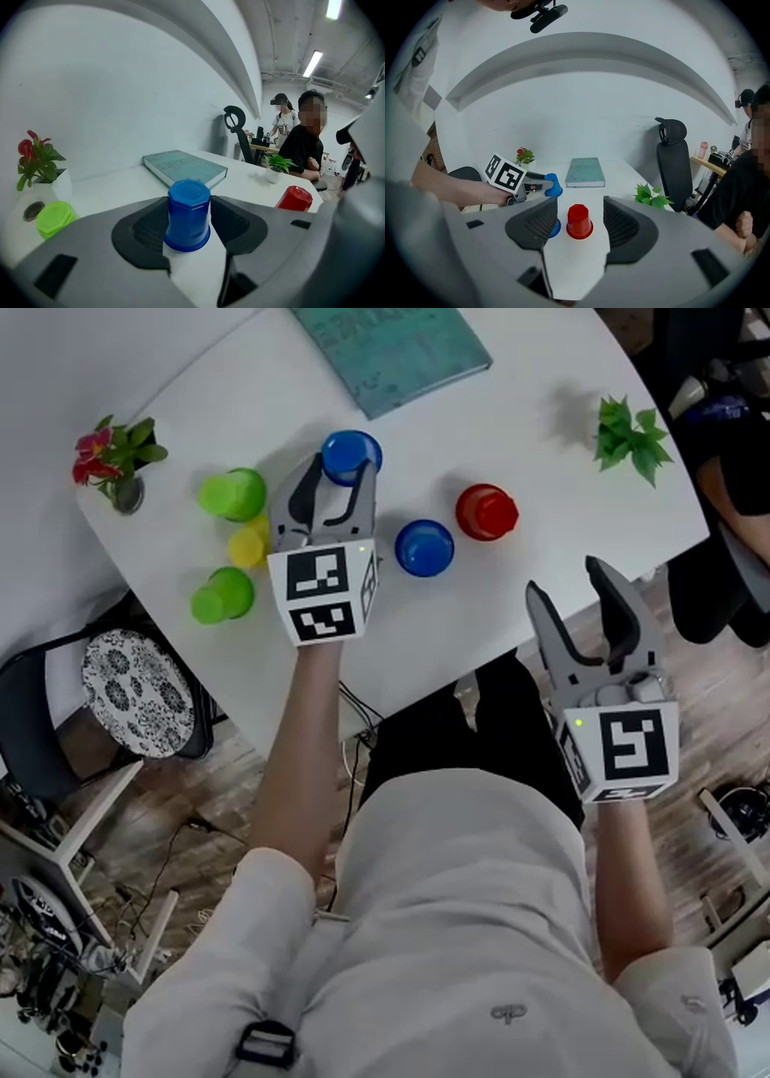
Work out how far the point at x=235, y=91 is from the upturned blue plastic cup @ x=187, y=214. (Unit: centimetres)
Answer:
Roughly 123.7 centimeters
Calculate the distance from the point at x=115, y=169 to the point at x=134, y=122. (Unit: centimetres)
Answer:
Roughly 17.0 centimeters
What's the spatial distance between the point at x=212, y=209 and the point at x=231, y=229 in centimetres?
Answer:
Roughly 3.0 centimeters
